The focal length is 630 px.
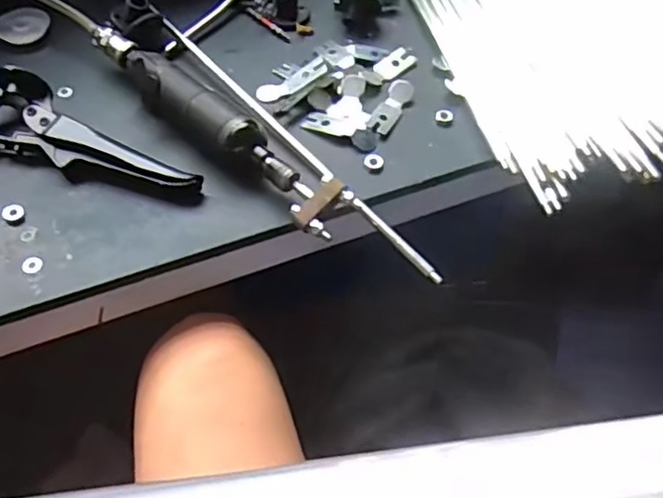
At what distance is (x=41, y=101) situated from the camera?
0.478 m

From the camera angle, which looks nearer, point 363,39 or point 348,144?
point 348,144

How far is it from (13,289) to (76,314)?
4.7 cm

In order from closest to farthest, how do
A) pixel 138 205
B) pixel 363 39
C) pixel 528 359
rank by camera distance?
pixel 138 205 < pixel 363 39 < pixel 528 359

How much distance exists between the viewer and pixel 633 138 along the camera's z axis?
492 millimetres

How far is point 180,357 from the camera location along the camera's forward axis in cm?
42.7

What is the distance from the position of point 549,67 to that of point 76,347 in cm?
67.1

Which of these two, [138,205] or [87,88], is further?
[87,88]

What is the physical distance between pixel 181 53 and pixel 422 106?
214 millimetres

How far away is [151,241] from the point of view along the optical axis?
43.5 cm

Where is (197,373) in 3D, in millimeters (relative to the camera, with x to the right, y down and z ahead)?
(-91, 84, 419)

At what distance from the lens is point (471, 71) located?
1.800 ft

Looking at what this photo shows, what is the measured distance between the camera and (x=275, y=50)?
0.564 meters

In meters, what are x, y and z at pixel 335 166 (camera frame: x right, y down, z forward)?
(0.003, -0.063, 0.480)

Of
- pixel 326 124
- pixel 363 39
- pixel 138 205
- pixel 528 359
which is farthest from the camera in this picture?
pixel 528 359

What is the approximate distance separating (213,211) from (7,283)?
0.481 ft

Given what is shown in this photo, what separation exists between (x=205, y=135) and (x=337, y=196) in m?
0.111

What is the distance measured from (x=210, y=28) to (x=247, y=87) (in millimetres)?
86

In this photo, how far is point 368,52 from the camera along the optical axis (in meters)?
0.561

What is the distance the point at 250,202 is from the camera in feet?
1.508

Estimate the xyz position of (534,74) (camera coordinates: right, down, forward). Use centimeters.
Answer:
(17.1, -14.7, 54.5)

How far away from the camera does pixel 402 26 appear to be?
1.934ft

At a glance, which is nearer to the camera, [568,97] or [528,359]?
[568,97]
